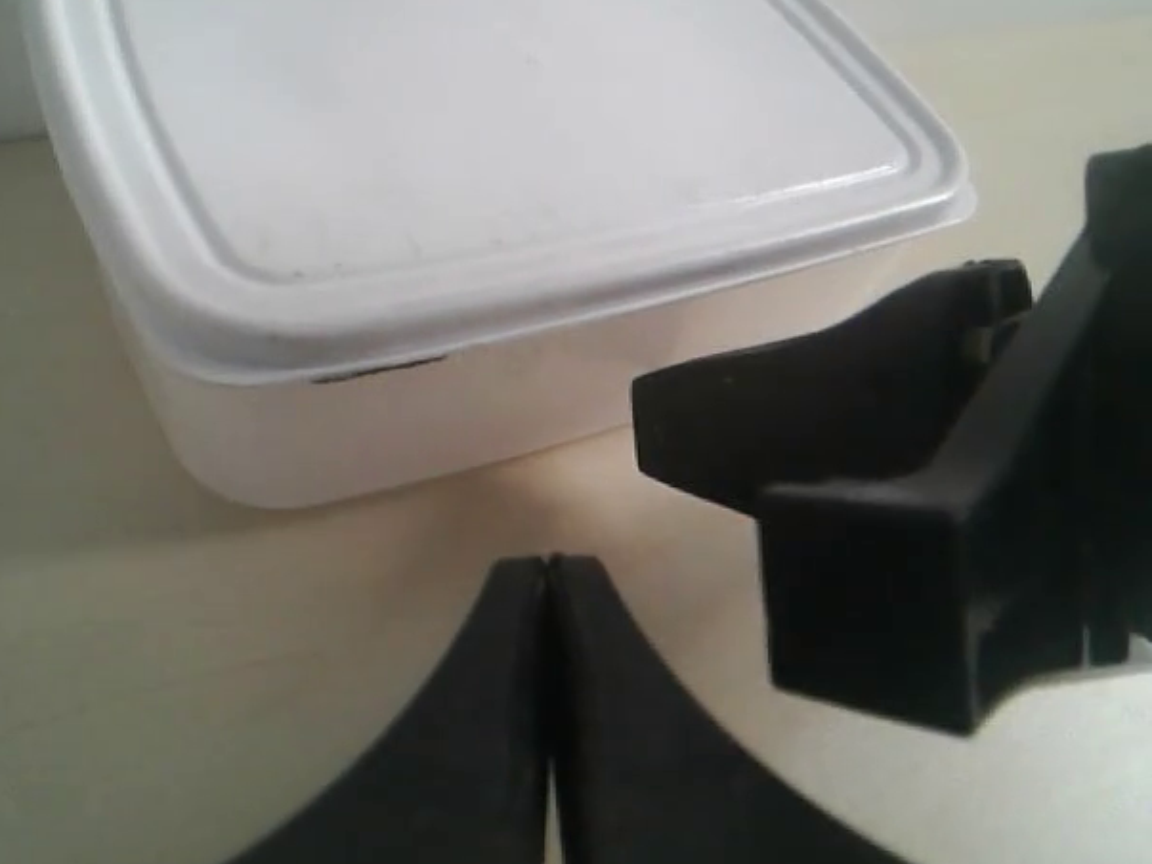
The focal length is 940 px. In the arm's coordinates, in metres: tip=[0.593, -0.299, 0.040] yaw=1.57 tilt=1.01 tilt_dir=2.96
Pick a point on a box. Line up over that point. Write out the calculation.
Box: pixel (484, 209)
Going straight down, the gripper lands at: (445, 761)
Gap right in the picture ≈ -0.009 m (measured parallel to the ground, though from here the point appears right of the landing spot)
Gap up in the picture ≈ 0.081 m
Picture right, in the arm's axes = (cos(yaw), sin(yaw)) = (cos(1.57), sin(1.57)) = (0.001, 1.000)
Picture up, in the arm's axes = (-sin(yaw), cos(yaw)) = (-1.000, 0.001)
Move = gap right · picture right + gap up · picture up = -0.009 · (0.001, 1.000) + 0.081 · (-1.000, 0.001) = (-0.081, -0.009) m
Target = tip + move = (0.593, -0.299) + (-0.081, -0.009) = (0.512, -0.308) m
Length of the move = √((-0.081)² + (-0.009)²) = 0.081 m
Already lined up (within 0.02 m)? 0.081 ≥ 0.02, so no
